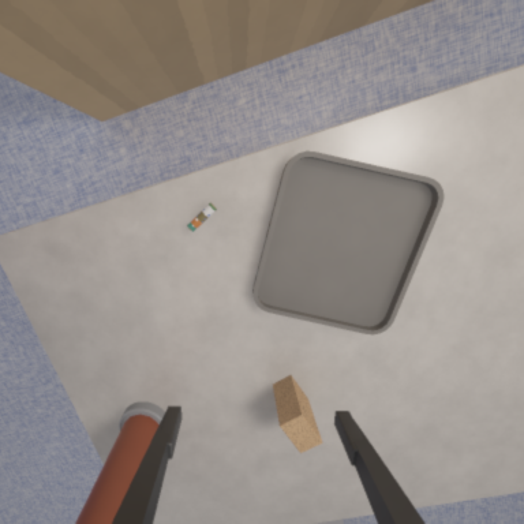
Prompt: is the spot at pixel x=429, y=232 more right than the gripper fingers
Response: yes

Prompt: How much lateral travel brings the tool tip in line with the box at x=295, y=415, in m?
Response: right 0.077 m

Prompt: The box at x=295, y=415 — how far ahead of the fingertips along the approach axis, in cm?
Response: about 23.0 cm

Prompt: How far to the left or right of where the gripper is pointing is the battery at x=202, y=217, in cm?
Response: left 6.2 cm

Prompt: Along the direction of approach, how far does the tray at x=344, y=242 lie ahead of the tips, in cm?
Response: about 30.9 cm

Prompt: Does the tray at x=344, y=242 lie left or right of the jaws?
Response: right

